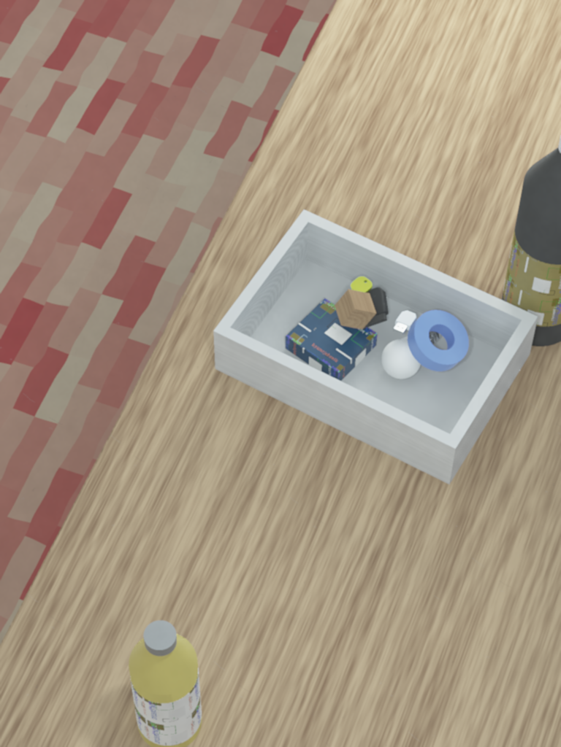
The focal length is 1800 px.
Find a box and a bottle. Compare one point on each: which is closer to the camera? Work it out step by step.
Box: at (329, 341), depth ≈ 203.3 cm
Bottle: at (166, 687), depth ≈ 167.0 cm
Comparison: 167.0 < 203.3
Closer: bottle
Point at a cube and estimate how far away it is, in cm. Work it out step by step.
Pixel: (355, 308)
Edges: (334, 305), (375, 313)
Size in pixels = √((375 - 334)² + (313 - 305)²) = 42 px
Physical size ≈ 4.9 cm
Distance from the camera = focal length · physical size / size in pixels = 1800 · 4.9 / 42 = 210.0 cm
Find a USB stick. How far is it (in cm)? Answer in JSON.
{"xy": [405, 322], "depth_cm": 200.7}
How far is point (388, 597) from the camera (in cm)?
188.6
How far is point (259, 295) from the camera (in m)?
2.03
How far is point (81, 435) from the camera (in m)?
3.08
